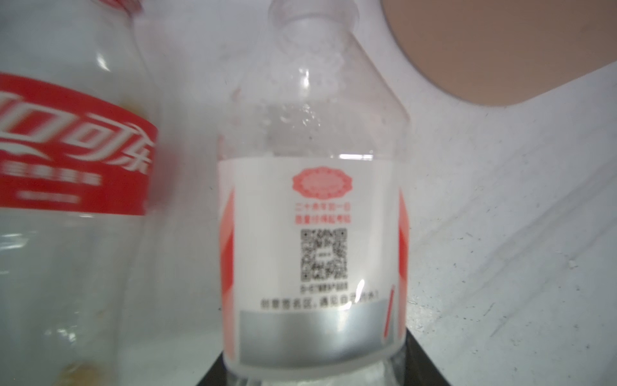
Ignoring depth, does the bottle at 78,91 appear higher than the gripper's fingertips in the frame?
yes

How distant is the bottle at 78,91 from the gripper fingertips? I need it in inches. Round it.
5

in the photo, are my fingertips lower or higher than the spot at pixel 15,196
lower

